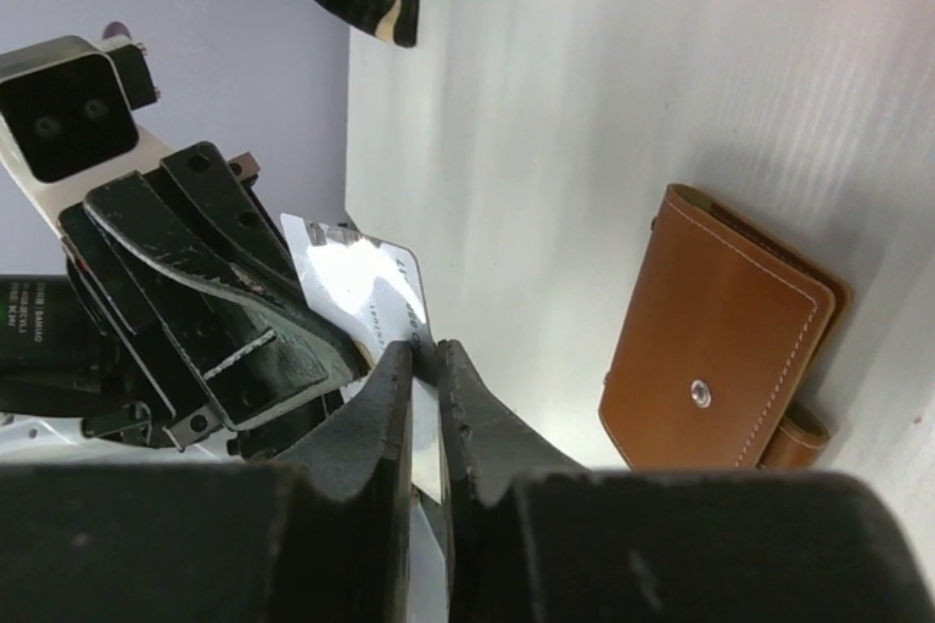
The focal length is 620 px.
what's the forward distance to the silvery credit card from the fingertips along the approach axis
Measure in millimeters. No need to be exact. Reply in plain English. Close to 16 millimeters.
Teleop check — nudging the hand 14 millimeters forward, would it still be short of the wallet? yes
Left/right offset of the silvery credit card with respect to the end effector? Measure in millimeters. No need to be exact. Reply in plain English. 16 millimeters left, more or less.
